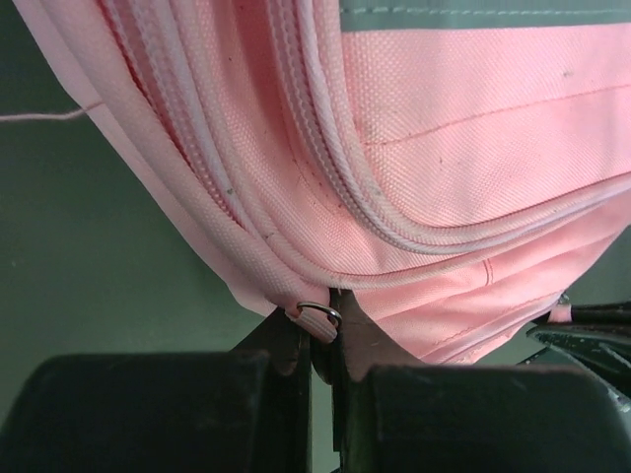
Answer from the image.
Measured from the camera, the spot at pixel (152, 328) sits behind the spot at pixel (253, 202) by 60mm.
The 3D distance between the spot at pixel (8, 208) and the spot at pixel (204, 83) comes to 90mm.
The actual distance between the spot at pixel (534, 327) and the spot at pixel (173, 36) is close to 247mm.
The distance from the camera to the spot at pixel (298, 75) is 94mm.
